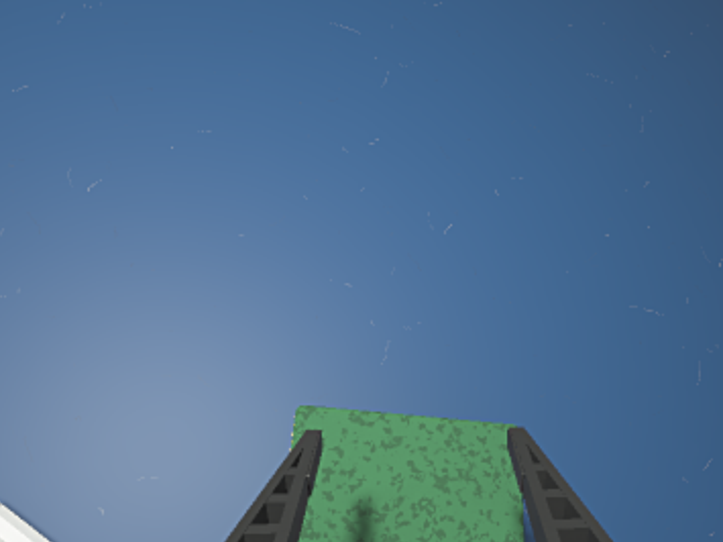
Measured from the camera, the sponge at (410, 498) is 9 inches away.
Looking at point (117, 414) and point (129, 41), what sits nearer the lens is point (117, 414).
The estimated depth of point (520, 274) from the camera is 13 inches.
